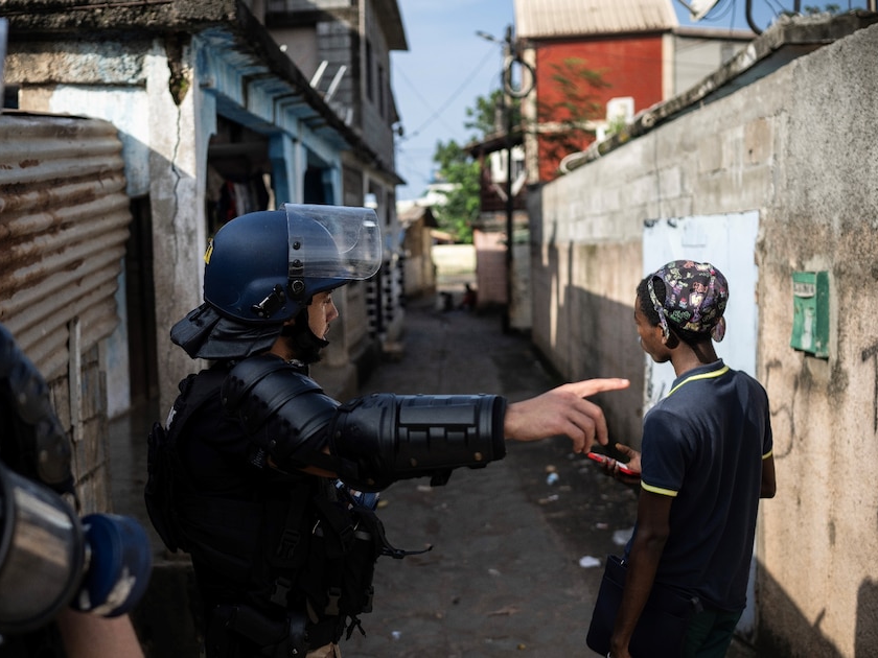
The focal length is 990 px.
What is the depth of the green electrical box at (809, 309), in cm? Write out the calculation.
Edges: (811, 271), (810, 354)
Actual span ≈ 33.1 cm
Span in the image = √((811 - 810)² + (354 - 271)²) = 83 px
Depth = focal length × actual span / span in the image = 990 × 33.1 / 83 = 394.8 cm
